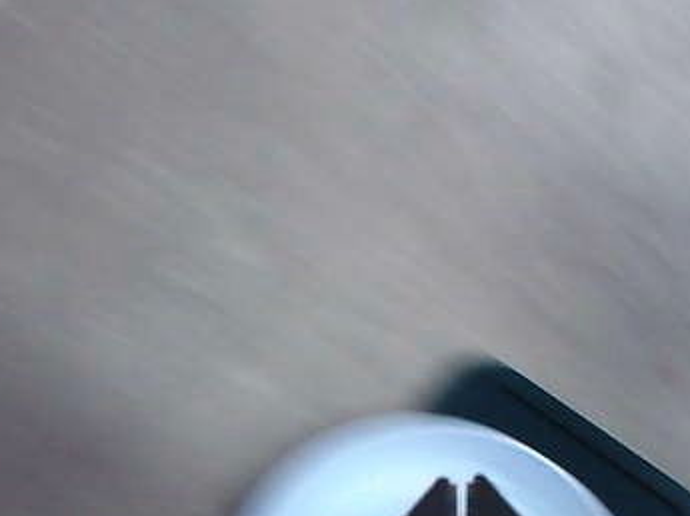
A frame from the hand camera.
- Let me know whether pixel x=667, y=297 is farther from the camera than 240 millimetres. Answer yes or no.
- yes
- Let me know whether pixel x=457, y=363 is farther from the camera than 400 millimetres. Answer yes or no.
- yes
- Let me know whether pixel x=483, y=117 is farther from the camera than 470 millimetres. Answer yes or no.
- yes
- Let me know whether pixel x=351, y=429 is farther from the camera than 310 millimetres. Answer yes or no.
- yes
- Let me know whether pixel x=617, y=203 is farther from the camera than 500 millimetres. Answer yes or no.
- yes
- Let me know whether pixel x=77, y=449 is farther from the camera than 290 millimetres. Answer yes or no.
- yes
